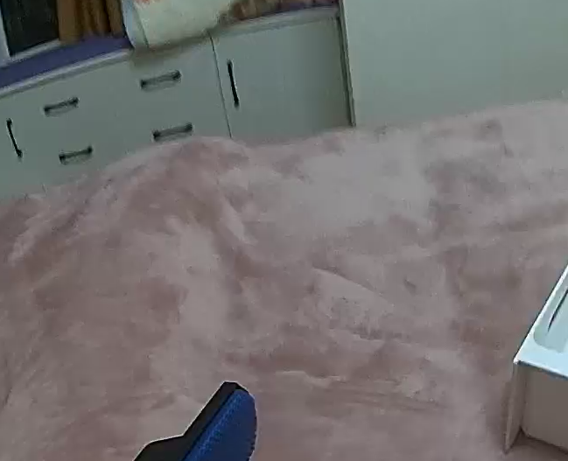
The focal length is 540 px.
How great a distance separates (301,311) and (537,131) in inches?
17.08

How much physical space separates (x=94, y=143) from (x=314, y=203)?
1.285m

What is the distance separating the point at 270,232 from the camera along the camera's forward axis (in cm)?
55.6

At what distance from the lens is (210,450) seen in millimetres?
95

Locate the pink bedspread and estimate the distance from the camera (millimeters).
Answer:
(180,303), 454 millimeters

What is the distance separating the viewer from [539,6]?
112.3 cm

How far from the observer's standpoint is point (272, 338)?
427 mm

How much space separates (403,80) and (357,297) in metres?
0.899

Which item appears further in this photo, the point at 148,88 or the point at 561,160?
the point at 148,88

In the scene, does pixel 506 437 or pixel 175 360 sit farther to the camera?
pixel 175 360

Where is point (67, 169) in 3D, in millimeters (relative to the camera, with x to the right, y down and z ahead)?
(-740, -199, 1700)

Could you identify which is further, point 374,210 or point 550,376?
point 374,210

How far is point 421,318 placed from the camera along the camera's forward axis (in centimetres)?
42.4

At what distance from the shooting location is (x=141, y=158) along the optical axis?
683 millimetres

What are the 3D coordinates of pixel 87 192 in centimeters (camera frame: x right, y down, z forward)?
(-25.5, -4.7, 65.7)

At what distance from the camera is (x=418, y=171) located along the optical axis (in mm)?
633

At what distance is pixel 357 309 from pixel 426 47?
3.039 ft

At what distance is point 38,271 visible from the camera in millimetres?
548
